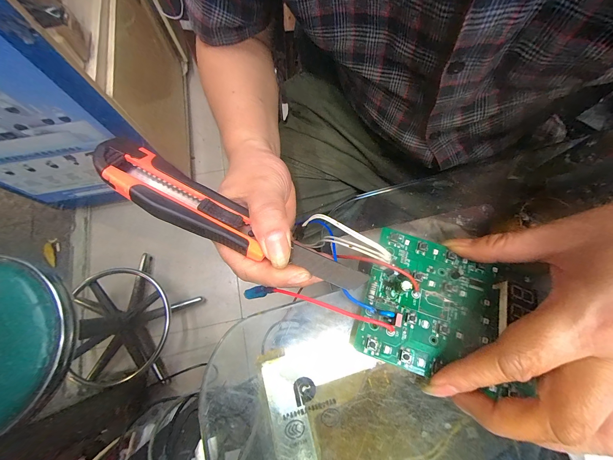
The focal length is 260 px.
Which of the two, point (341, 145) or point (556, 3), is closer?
point (556, 3)

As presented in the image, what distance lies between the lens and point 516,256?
0.17 meters

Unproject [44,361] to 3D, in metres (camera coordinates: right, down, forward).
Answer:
(-0.451, 0.226, 0.444)

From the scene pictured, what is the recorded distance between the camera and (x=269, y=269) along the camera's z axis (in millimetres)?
172

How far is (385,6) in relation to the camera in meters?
0.23

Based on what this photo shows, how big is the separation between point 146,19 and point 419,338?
1371 mm

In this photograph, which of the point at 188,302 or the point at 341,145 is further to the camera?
the point at 188,302

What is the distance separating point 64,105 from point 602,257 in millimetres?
903

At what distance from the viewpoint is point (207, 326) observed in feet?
3.12

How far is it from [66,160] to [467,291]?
106.3 centimetres

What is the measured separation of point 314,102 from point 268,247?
348 millimetres

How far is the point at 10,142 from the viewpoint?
26.90 inches

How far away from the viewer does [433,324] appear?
0.17m

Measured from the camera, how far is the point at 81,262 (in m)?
1.04

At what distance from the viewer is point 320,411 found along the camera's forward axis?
0.554ft

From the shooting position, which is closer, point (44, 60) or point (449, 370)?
point (449, 370)

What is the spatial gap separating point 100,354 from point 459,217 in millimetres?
1225

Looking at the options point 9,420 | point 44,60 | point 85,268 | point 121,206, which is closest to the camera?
point 9,420

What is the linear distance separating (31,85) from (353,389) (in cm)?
83.6

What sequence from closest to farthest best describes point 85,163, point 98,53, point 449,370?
point 449,370 < point 98,53 < point 85,163

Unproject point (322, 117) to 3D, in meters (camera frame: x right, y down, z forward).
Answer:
(0.027, -0.189, 0.432)

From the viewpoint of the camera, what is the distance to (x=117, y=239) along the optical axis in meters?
1.06

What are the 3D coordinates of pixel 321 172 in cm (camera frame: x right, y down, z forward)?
(2.8, -10.3, 46.4)
